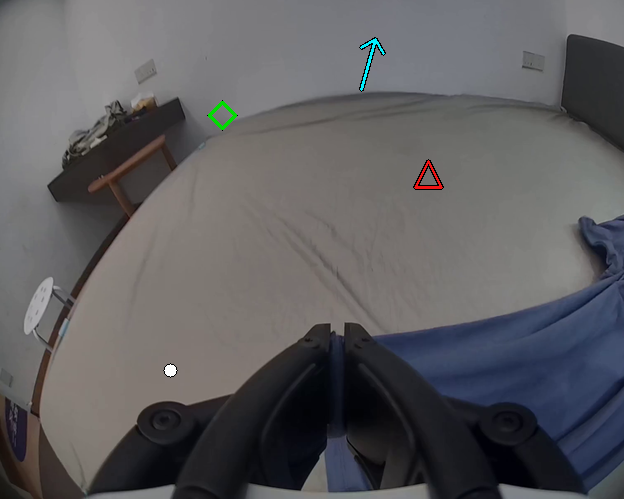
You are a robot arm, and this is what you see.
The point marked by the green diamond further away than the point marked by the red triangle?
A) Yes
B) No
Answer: A)
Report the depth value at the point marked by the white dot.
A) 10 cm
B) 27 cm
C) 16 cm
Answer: B)
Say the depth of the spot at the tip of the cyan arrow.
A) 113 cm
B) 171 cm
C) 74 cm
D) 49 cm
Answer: C)
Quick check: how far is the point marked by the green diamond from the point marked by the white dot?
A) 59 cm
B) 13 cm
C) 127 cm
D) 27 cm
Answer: C)
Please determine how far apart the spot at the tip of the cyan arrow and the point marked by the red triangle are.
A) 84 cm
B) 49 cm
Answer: A)
